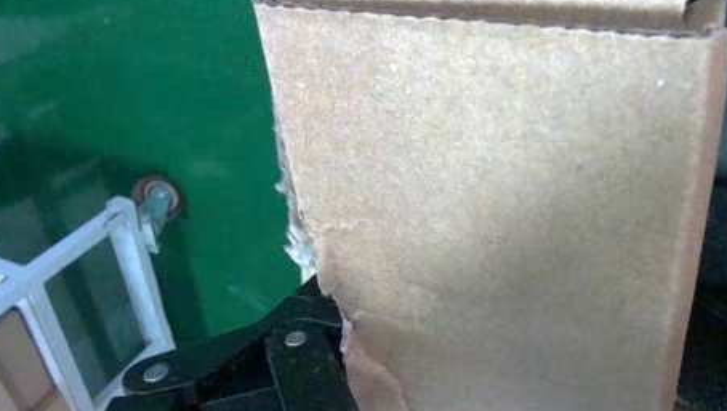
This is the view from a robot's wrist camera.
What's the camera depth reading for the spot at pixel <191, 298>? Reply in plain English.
It's about 1.83m away.

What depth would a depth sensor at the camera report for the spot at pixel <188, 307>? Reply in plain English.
Maybe 1.87m.

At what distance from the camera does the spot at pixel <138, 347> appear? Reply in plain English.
It's roughly 1.73m from the lens.

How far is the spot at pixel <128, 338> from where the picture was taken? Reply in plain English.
The spot at pixel <128, 338> sits about 1.75m away.

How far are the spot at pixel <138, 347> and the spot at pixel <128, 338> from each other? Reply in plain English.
About 0.04m.

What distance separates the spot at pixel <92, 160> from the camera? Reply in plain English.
1.66m or so.

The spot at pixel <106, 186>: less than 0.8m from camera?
nope

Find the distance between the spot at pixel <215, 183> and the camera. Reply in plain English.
It's roughly 1.49m from the lens.

